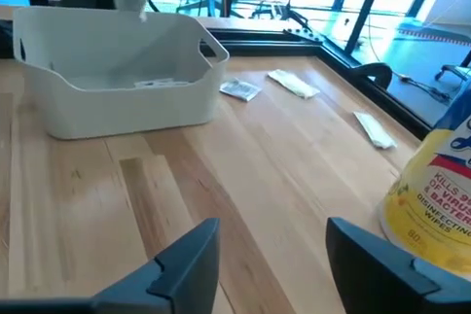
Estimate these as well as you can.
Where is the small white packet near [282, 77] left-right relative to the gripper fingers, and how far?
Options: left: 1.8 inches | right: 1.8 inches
right: 1.8 inches
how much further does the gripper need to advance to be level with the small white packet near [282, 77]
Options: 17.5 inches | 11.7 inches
17.5 inches
